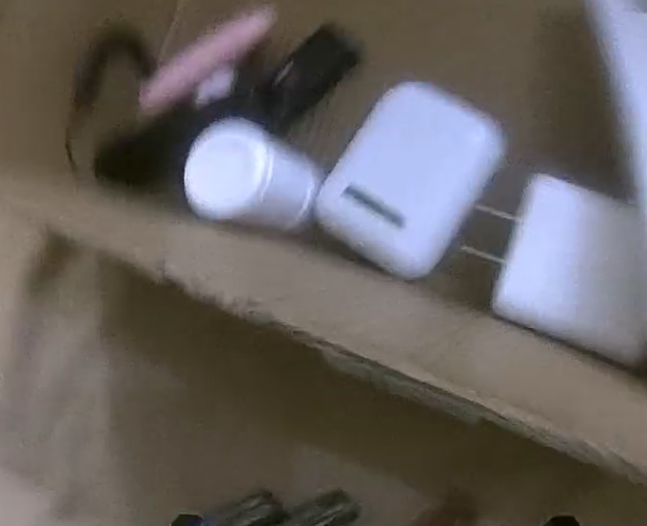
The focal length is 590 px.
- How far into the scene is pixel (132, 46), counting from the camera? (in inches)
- Close to 8.3 inches.
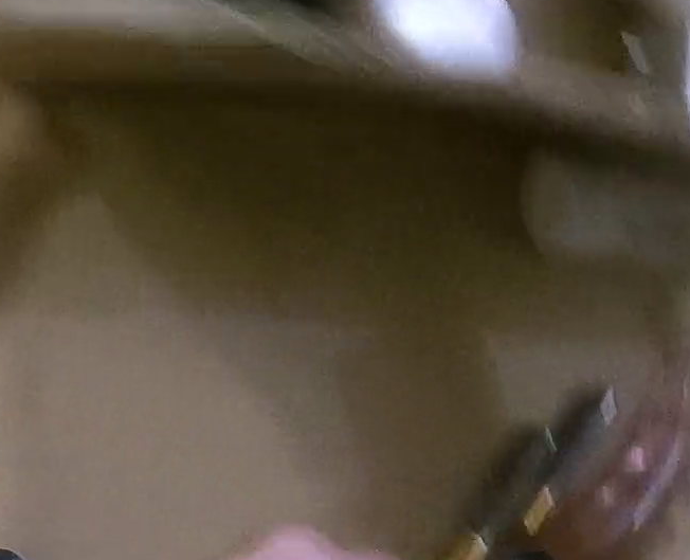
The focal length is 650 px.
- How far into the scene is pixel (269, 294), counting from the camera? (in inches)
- Close to 5.4 inches.
